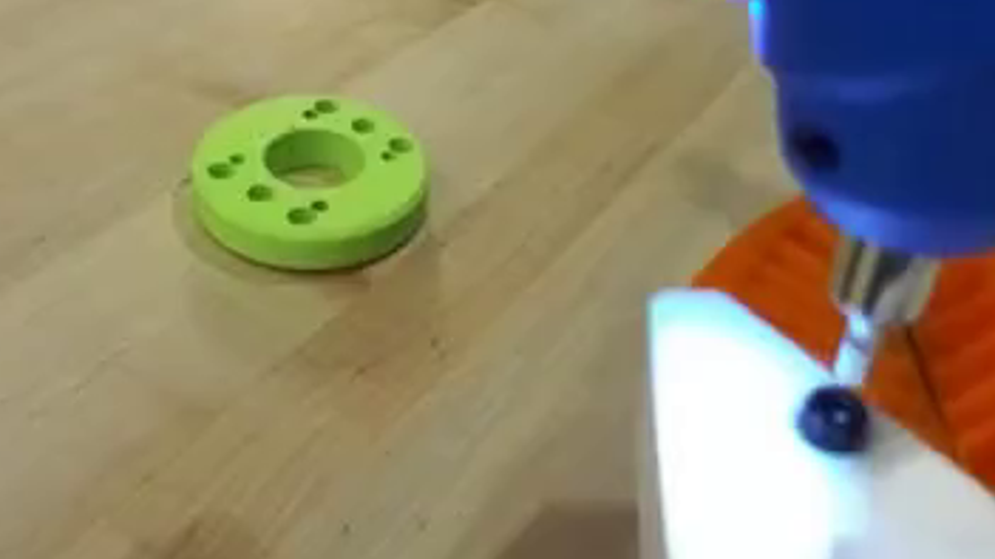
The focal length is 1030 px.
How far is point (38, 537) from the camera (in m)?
0.28
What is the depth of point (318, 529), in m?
0.30
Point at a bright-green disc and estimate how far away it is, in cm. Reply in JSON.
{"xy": [307, 165], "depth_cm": 41.8}
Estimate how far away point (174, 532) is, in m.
0.29
